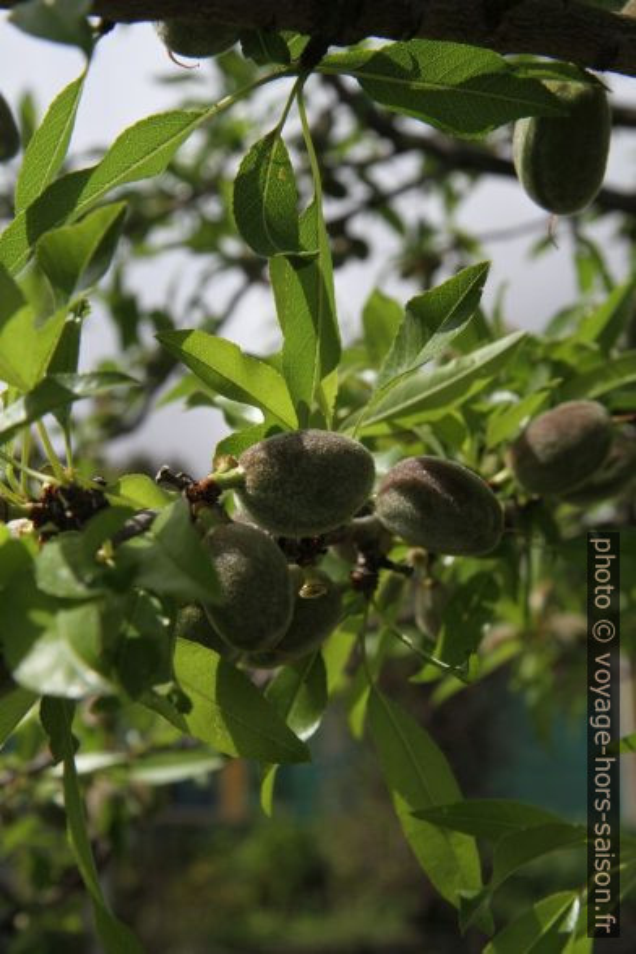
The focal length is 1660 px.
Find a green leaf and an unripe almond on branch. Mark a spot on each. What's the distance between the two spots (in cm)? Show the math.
Green leaf: at (78, 833), depth ≈ 37.5 cm
Unripe almond on branch: at (305, 482), depth ≈ 37.7 cm
Difference in the image plane ≈ 9.4 cm
Depth difference = 37.7 − 37.5 = 0.2 cm
Distance = √(difference in the image plane² + depth difference²) = √(9.4² + 0.2²) = 9.4 cm
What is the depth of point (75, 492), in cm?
38.0
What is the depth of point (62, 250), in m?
0.357
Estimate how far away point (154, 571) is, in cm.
33.2
